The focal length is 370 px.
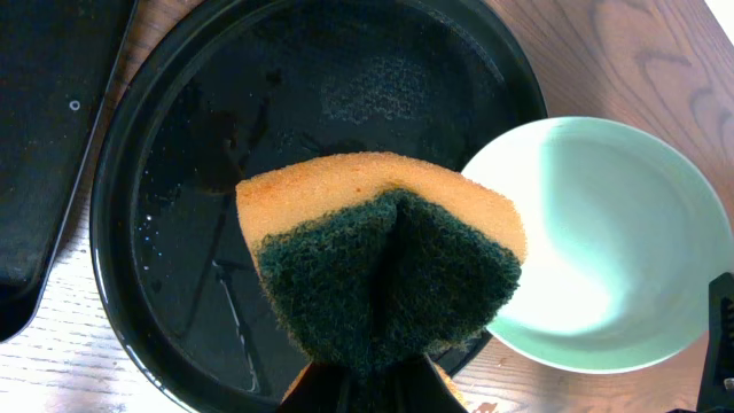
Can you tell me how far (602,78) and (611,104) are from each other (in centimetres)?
3.6

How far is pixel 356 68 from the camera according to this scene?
0.26 metres

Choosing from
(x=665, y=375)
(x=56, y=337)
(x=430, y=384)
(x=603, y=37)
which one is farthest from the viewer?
(x=665, y=375)

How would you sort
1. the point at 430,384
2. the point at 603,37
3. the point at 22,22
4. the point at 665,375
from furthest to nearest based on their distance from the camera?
the point at 665,375
the point at 603,37
the point at 22,22
the point at 430,384

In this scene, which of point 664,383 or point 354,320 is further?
point 664,383

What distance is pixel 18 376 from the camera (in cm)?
21.8

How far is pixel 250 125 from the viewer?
237mm

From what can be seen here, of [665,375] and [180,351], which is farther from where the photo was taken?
[665,375]

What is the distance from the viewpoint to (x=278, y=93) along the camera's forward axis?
239 millimetres

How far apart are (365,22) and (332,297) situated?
23.3 centimetres

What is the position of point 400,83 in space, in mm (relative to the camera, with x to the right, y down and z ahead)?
(23, -92, 276)

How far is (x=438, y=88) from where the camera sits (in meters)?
0.29

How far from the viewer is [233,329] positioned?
0.874 feet

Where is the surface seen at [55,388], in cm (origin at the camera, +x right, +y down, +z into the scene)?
(-19.4, 11.2, 22.8)

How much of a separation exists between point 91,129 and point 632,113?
0.51 metres

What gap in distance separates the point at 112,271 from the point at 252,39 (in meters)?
0.16

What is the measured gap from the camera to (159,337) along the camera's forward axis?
24.1 centimetres

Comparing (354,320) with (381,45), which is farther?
(381,45)

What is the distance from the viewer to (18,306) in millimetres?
195

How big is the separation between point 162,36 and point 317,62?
0.296 feet

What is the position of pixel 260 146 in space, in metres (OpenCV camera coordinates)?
(-0.071, -0.040, 0.244)

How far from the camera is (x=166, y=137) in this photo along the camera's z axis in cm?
21.7

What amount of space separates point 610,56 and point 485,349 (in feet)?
1.11
